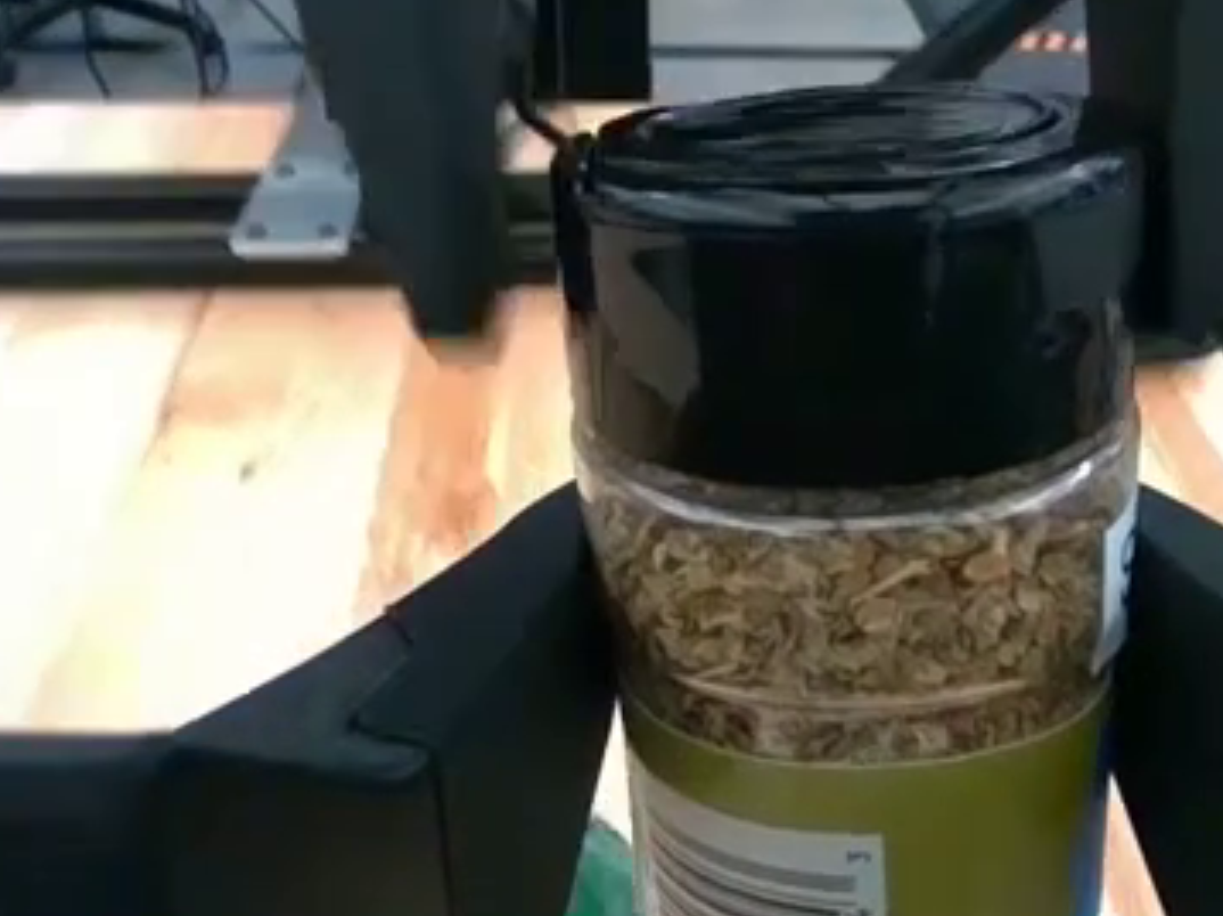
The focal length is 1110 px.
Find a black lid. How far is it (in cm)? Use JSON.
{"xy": [852, 251], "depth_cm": 6.7}
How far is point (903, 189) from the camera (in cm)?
6.9
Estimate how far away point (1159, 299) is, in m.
0.081
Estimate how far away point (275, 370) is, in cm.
45.6
